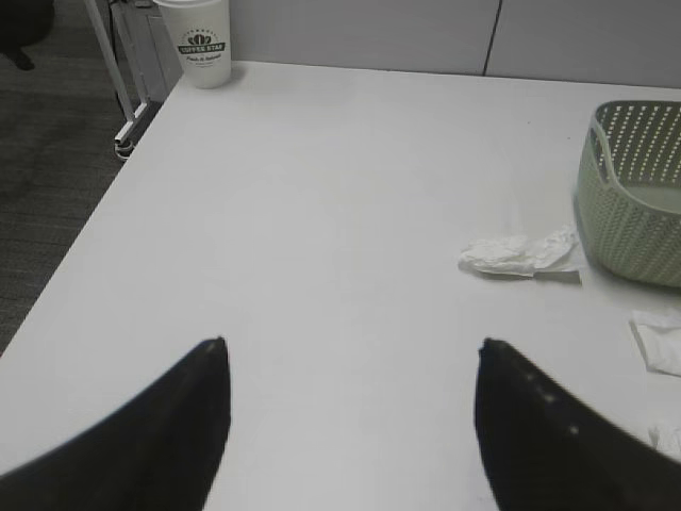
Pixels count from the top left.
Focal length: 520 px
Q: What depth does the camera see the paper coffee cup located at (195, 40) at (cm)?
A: About 61.0 cm.
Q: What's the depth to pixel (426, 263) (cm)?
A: Its depth is about 47.1 cm.
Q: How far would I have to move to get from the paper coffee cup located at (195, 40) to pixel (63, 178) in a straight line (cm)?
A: About 115.2 cm.
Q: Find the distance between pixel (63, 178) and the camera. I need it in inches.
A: 61.2 in, roughly.
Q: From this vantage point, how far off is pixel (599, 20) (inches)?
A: The camera is 25.3 in from pixel (599, 20).
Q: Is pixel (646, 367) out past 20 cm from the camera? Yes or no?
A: Yes
